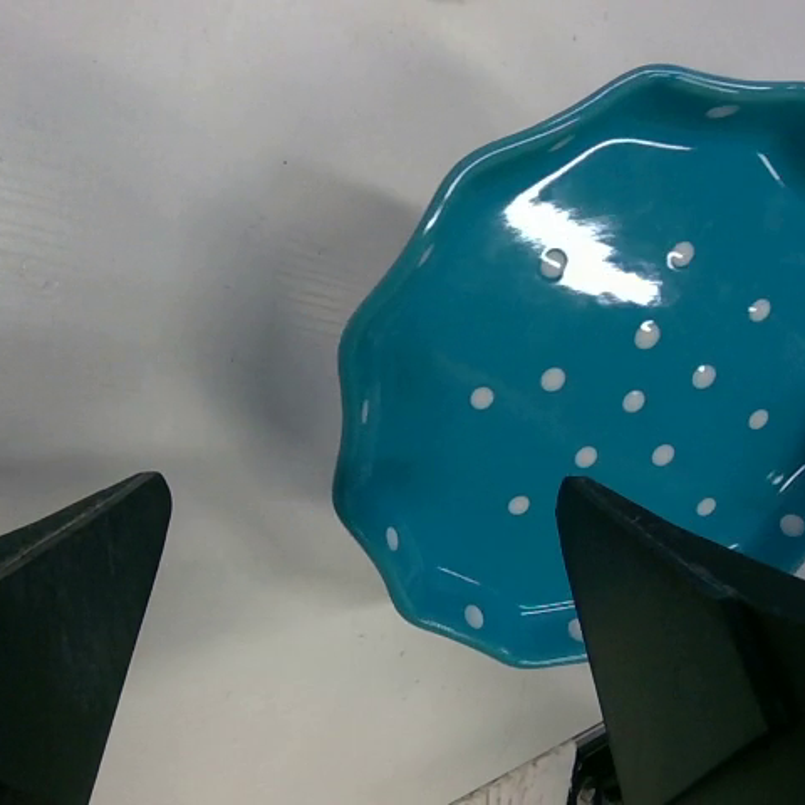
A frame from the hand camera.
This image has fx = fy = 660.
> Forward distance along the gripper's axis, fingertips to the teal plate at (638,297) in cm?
approximately 6.9 cm
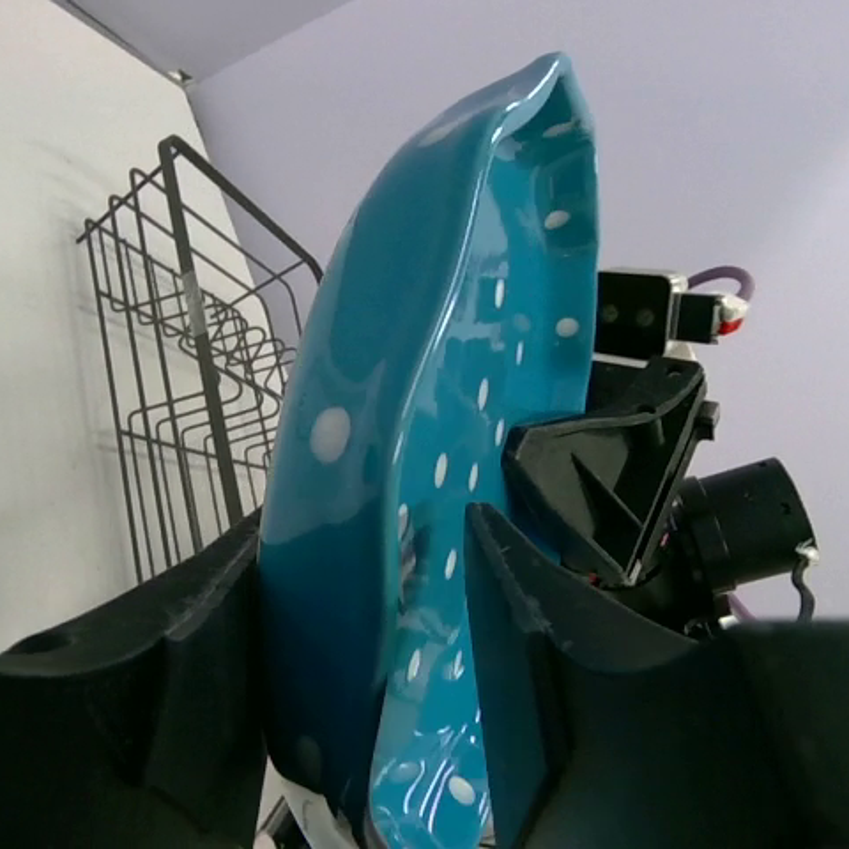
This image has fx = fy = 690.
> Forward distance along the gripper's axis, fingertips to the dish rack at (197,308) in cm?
approximately 25.5 cm
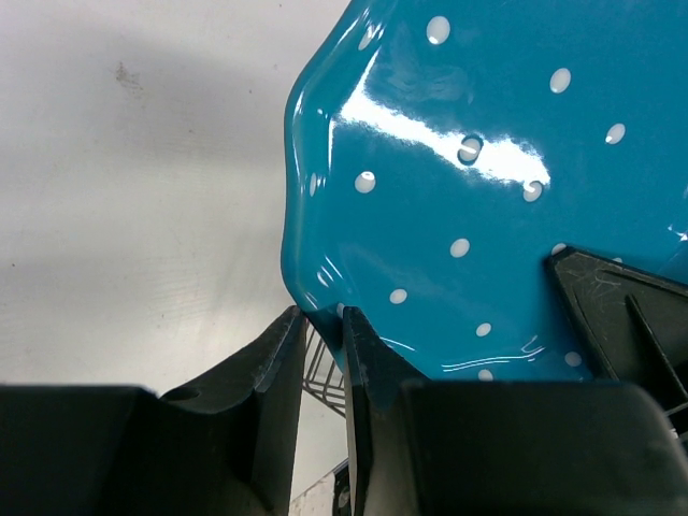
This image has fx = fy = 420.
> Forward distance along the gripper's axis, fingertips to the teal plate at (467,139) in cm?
approximately 4.5 cm
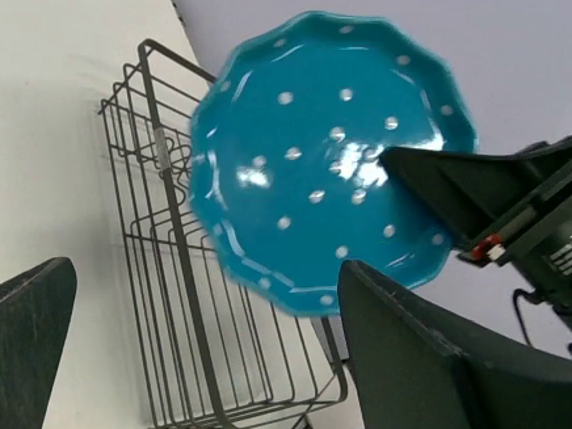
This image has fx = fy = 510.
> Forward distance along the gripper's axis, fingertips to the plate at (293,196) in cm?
approximately 13.8 cm
